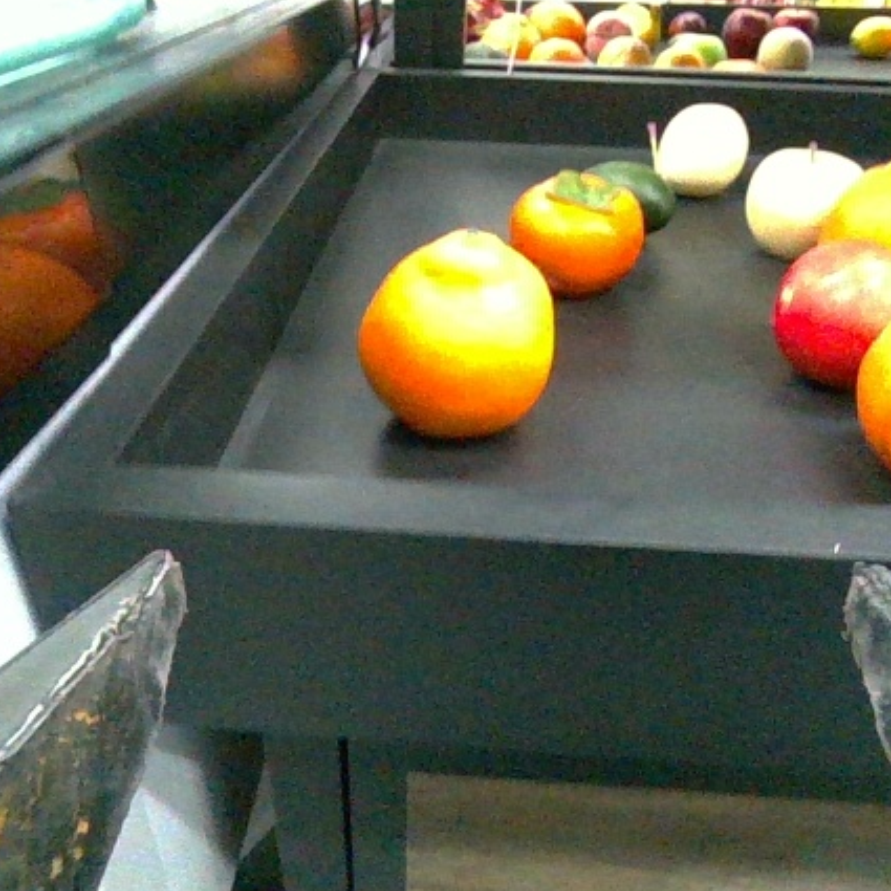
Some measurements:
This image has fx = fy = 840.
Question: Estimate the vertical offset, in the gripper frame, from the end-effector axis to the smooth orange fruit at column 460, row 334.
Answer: down: 3.1 inches

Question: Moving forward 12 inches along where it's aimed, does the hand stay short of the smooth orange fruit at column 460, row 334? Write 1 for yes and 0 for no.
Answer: 0

